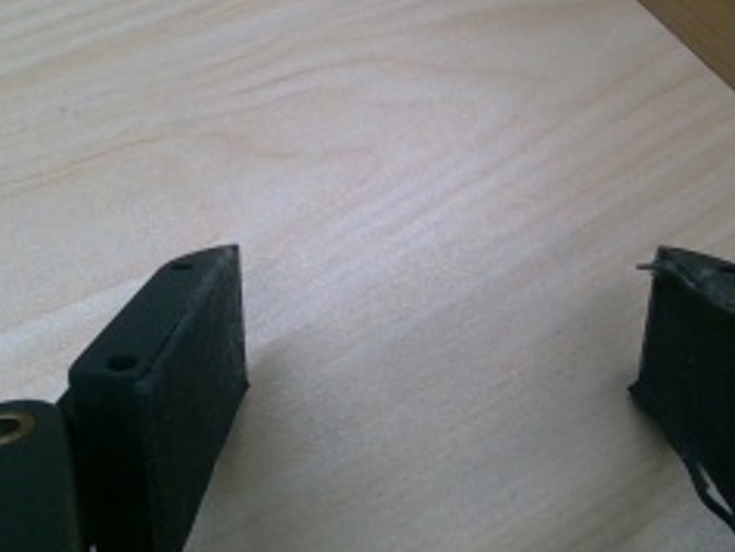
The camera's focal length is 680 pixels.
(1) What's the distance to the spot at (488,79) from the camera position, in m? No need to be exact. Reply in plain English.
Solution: About 0.14 m.
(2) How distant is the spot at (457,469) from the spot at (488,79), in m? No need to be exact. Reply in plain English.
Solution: About 0.08 m, straight-line.
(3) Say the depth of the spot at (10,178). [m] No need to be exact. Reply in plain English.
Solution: That's 0.13 m.
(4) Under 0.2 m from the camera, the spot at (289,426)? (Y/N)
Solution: Y.
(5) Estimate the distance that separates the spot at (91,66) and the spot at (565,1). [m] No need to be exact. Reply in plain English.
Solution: Around 0.10 m, point to point.
